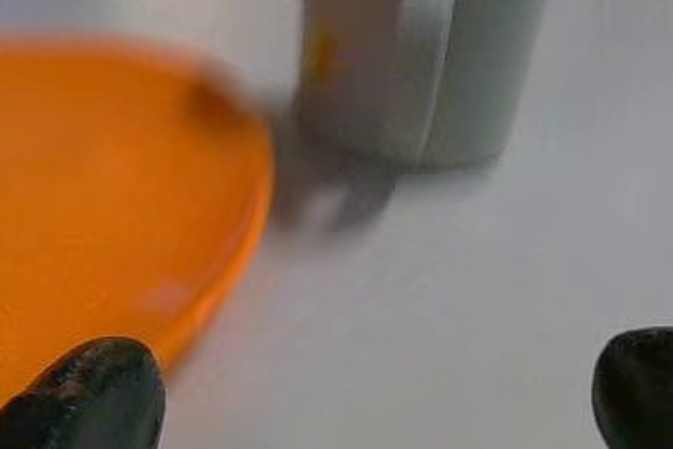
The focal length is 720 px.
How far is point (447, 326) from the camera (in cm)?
16.8
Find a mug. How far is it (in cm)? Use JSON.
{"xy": [428, 16], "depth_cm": 19.8}
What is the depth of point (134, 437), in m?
0.091
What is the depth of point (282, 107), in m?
0.261
